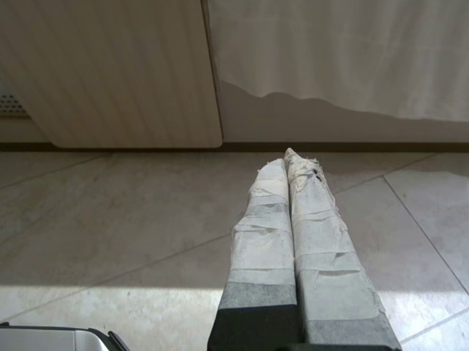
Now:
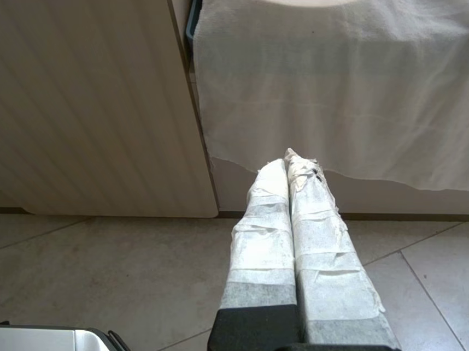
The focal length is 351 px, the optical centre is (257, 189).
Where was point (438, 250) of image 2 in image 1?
[416, 175]
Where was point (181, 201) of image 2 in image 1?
[191, 128]
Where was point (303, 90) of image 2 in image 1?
[294, 8]
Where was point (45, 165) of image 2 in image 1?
[74, 89]
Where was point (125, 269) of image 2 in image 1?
[141, 193]
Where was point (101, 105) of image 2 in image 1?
[128, 24]
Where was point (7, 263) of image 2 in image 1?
[35, 191]
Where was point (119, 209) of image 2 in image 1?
[135, 140]
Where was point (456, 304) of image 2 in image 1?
[431, 217]
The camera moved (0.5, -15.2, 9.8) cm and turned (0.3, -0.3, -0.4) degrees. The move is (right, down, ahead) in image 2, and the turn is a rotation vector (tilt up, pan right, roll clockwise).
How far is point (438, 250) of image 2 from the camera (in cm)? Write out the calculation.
Match in image 1: (416, 175)
Lens distortion: small
With the camera's turn undone = (416, 175) rotated by (-0.3, 0.3, 0.4) degrees = (418, 178)
Disparity in y = 178 - 250 = -72 px
Pixels from centre = 178 - 189 = -11 px
Depth = (focal length * move down - pixels from centre * move ahead) / disparity = (351 * (-15.2) - (-11) * 9.8) / (-72) = (-5335.2 - (-107.8)) / (-72) = -5227.4 / (-72) = 72.6 cm
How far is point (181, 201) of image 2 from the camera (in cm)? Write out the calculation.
Match in image 1: (191, 128)
Lens distortion: small
With the camera's turn undone = (191, 128) rotated by (-0.3, 0.3, 0.4) degrees = (193, 129)
Disparity in y = 129 - 201 = -72 px
Pixels from centre = 129 - 189 = -60 px
Depth = (focal length * move down - pixels from centre * move ahead) / disparity = (351 * (-15.2) - (-60) * 9.8) / (-72) = (-5335.2 - (-588)) / (-72) = -4747.2 / (-72) = 65.9 cm
